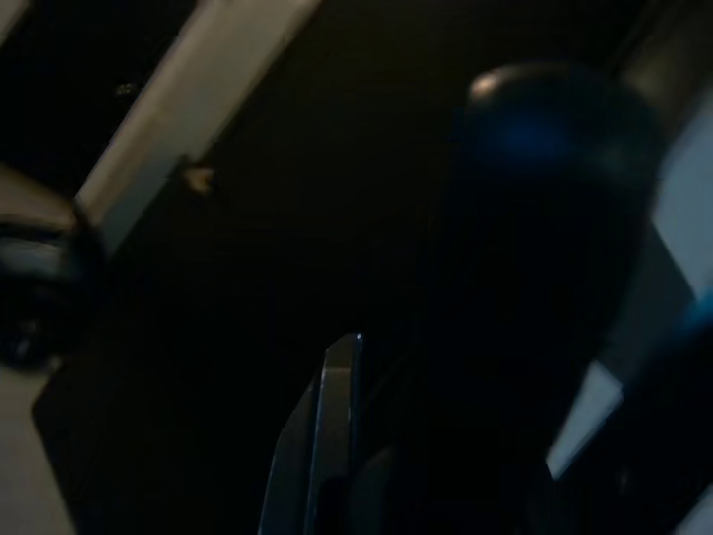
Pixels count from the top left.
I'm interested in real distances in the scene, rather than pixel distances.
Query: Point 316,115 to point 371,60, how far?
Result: 15.3 cm
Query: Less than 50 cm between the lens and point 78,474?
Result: Nope
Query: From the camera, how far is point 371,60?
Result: 89.3 cm
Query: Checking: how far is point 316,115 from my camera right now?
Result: 91.5 cm
